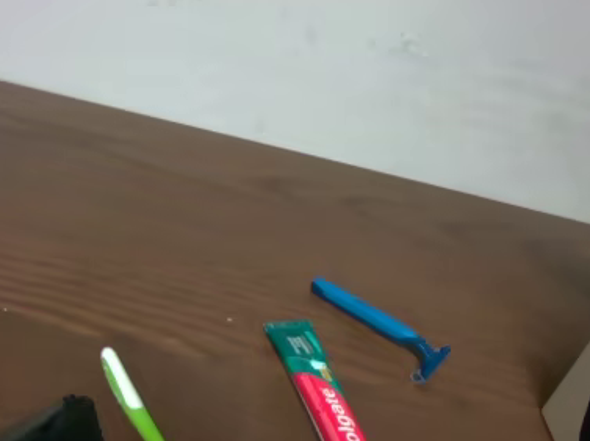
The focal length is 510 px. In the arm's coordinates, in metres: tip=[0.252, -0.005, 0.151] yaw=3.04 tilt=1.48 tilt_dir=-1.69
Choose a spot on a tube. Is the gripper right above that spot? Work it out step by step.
Tube: at (291, 333)
Where the gripper would land: below the image
Offset right in the image ≈ 0.015 m
Offset up in the image ≈ 0.188 m
Image right, in the arm's axes = (cos(yaw), sin(yaw)) = (cos(3.04), sin(3.04)) = (-0.995, 0.101)
Image up, in the arm's axes = (-sin(yaw), cos(yaw)) = (-0.101, -0.995)
Move = offset right × image right + offset up × image up = 0.015 × (-0.995, 0.101) + 0.188 × (-0.101, -0.995) = (-0.034, -0.186) m
Target = tip + move = (0.252, -0.005) + (-0.034, -0.186) = (0.218, -0.191) m
Length of the move = √((-0.034)² + (-0.186)²) = 0.189 m
Lined up (within 0.02 m)? 0.189 ≥ 0.02, so no
